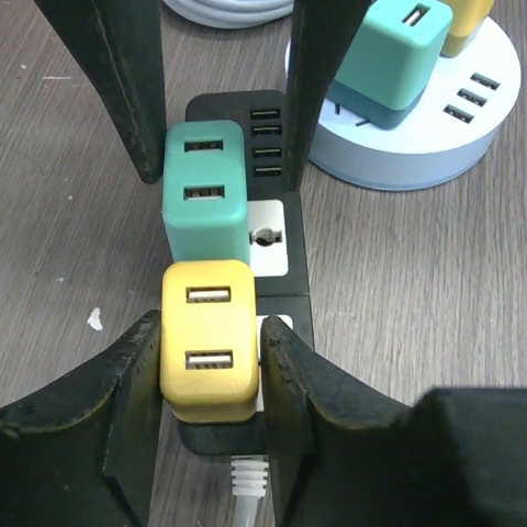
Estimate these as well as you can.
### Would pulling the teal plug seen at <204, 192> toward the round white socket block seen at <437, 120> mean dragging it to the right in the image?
yes

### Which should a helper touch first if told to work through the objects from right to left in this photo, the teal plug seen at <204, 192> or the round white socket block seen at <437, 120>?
the round white socket block

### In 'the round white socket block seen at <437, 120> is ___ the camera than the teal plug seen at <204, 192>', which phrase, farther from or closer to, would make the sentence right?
farther from

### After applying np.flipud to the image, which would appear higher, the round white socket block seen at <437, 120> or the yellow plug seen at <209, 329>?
the yellow plug

